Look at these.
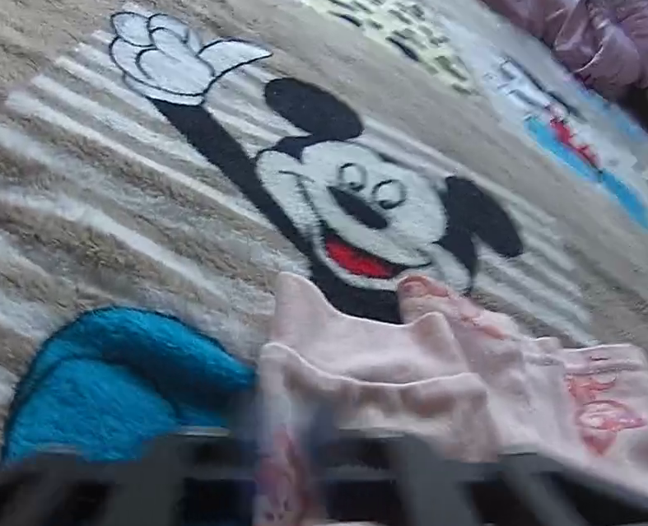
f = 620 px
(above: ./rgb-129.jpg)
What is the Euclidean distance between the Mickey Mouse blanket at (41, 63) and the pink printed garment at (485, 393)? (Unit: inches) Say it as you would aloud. eight inches
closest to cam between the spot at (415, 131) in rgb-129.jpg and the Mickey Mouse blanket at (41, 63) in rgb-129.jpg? the Mickey Mouse blanket at (41, 63) in rgb-129.jpg
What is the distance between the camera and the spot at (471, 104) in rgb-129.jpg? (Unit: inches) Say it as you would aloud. twenty inches
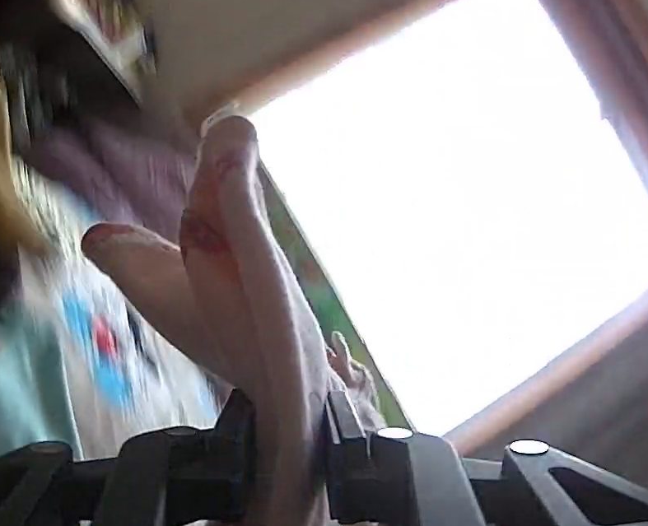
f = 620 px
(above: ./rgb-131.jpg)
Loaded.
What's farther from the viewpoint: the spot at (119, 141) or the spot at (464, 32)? the spot at (464, 32)
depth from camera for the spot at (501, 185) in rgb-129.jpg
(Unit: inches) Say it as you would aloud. sixteen inches
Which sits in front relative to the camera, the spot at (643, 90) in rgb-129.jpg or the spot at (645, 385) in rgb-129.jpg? the spot at (645, 385) in rgb-129.jpg
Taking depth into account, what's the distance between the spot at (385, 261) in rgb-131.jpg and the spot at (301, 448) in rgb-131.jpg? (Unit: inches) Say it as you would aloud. seventy-seven inches
